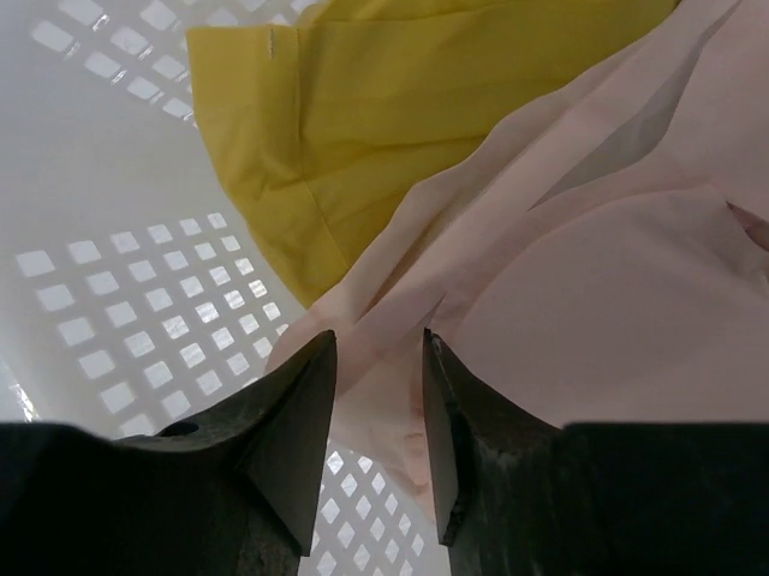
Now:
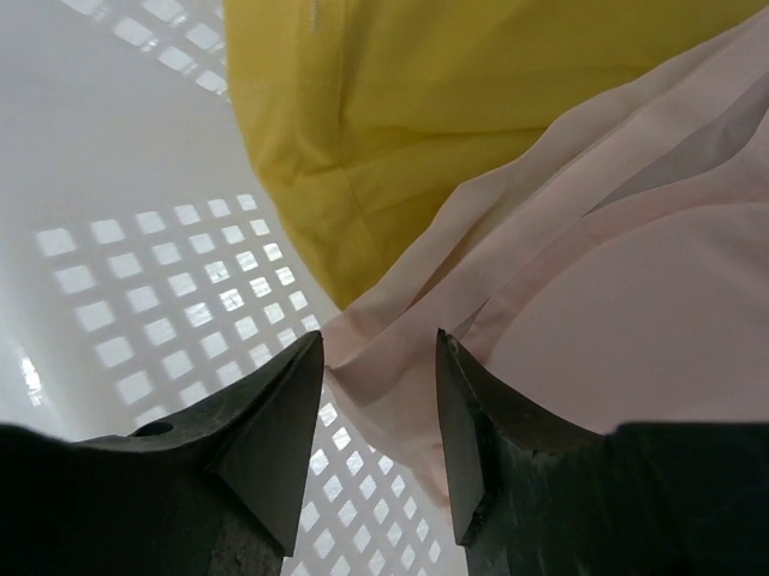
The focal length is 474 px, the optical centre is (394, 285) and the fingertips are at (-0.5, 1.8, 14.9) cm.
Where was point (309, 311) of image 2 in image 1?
[282, 321]
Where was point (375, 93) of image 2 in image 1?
[330, 110]
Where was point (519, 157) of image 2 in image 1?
[466, 159]
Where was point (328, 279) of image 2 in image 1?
[298, 286]
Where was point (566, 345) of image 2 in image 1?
[514, 334]
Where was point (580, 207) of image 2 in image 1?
[525, 201]
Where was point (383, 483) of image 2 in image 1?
[364, 481]
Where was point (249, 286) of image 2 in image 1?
[223, 299]
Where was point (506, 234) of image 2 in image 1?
[459, 231]
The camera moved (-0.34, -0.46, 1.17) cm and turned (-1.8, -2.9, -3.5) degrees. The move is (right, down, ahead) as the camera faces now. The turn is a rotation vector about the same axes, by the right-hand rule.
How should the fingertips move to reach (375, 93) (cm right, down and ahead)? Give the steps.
Match in image 1: (330, 110)
Lens distortion: small
Corrected for the turn = (330, 110) rotated by (1.8, 2.9, 3.5) degrees = (365, 91)
Disparity in x = 365 - 375 = -10 px
Pixels from centre = 365 - 394 = -29 px
Depth = (focal length * move right - pixels from centre * move ahead) / disparity = (474 * (-0.34) - (-29) * 1.17) / (-10) = (-161.16 - (-33.93)) / (-10) = -127.23 / (-10) = 12.7 cm
Right of the camera = (x - centre x) * depth / focal length = (375 - 394) * 12.7 / 474 = -0.5 cm
Down from the camera = (y - centre y) * depth / focal length = (93 - 285) * 12.7 / 474 = -5.1 cm
From the fingertips = (right, down, depth) - fingertips = (-0.5, -5.1, 12.7) - (-0.5, 1.8, 14.9) = (0.0, -6.9, -2.2) cm
Between the fingers? no
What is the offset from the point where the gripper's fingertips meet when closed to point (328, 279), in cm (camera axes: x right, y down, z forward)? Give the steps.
Match in image 1: (298, 286)
Lens distortion: small
Corrected for the turn = (298, 286) rotated by (1.8, 2.9, 3.5) degrees = (323, 266)
Disparity in y = 266 - 279 = -13 px
Pixels from centre = 266 - 285 = -19 px
Depth = (focal length * move down - pixels from centre * move ahead) / disparity = (474 * (-0.46) - (-19) * 1.17) / (-13) = (-218.04 - (-22.23)) / (-13) = -195.81 / (-13) = 15.1 cm
Right of the camera = (x - centre x) * depth / focal length = (328 - 394) * 15.1 / 474 = -2.1 cm
Down from the camera = (y - centre y) * depth / focal length = (279 - 285) * 15.1 / 474 = -0.2 cm
From the fingertips = (right, down, depth) - fingertips = (-2.1, -0.2, 15.1) - (-0.5, 1.8, 14.9) = (-1.6, -2.0, 0.2) cm
Between the fingers? no
